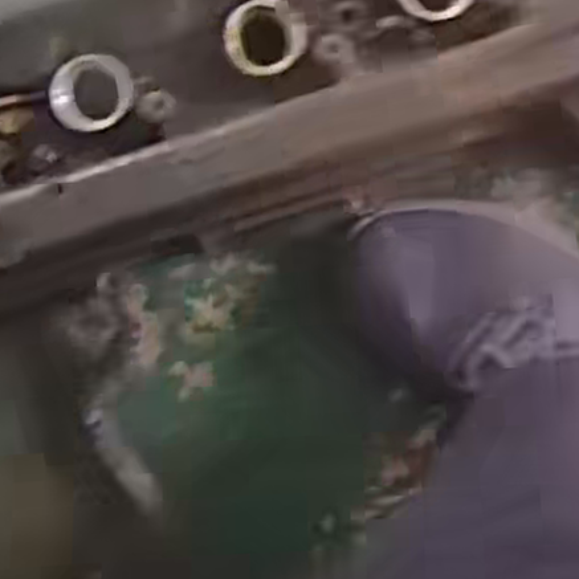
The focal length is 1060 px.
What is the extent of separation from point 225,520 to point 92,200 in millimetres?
219

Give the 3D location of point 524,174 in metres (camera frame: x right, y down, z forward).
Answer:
(0.129, -0.064, 0.581)

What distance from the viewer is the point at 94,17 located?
0.511m

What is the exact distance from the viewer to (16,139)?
1.663ft

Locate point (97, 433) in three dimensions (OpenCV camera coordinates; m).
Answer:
(-0.106, 0.079, 0.592)

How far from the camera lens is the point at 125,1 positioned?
0.510m

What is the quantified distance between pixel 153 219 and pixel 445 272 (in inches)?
6.85

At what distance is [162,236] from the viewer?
21.01 inches

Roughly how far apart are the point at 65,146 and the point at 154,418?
0.171m

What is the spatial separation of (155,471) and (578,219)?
27.5 cm

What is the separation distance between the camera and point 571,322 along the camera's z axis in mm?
527

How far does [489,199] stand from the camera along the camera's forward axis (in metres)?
0.586

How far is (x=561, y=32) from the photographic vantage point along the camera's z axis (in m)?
0.483

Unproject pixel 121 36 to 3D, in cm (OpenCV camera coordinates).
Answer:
(-8.3, -12.5, 51.6)

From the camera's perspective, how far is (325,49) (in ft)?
1.617

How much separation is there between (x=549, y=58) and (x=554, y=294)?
0.399 ft

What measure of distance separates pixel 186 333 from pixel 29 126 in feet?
0.509

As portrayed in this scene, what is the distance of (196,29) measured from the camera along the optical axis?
51.8cm
